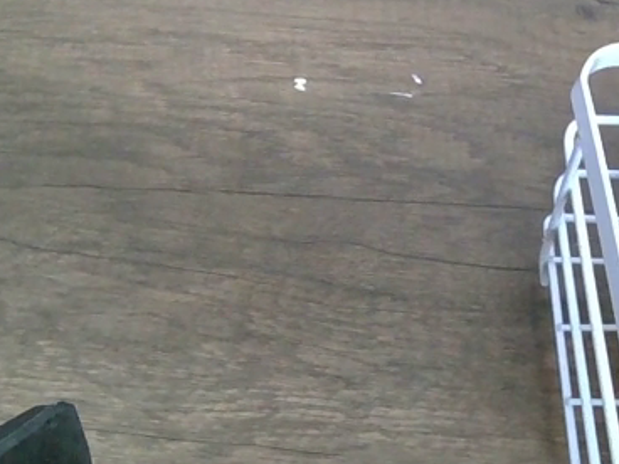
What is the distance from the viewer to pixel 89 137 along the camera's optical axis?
32.7 centimetres

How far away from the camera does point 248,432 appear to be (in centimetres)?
26.5

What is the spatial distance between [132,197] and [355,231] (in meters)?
0.104

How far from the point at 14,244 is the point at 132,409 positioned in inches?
3.64

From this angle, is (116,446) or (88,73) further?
(88,73)

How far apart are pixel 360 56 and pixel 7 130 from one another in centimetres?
17.8

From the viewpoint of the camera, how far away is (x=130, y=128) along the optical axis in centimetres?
32.9

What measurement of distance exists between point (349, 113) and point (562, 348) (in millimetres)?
156

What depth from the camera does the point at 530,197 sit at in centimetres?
31.2

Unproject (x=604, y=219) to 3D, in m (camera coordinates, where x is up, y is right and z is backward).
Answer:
(0.003, 0.084, -0.180)

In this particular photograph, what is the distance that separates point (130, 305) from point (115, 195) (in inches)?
2.15

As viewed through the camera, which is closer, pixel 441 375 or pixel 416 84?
pixel 441 375

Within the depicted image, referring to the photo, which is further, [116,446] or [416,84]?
[416,84]

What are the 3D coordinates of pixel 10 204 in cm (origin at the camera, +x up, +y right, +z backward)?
(1.3, -13.3, -31.1)

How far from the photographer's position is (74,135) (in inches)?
12.90

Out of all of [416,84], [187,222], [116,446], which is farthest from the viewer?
[416,84]

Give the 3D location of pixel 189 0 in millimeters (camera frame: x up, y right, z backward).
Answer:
(128, -66, -368)

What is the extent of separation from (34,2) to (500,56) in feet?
0.835

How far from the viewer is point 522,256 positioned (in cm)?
29.8

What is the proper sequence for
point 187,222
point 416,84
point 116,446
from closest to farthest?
point 116,446
point 187,222
point 416,84

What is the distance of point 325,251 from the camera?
0.300m

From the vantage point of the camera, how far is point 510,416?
266 millimetres

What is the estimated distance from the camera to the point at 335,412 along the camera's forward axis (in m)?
0.268
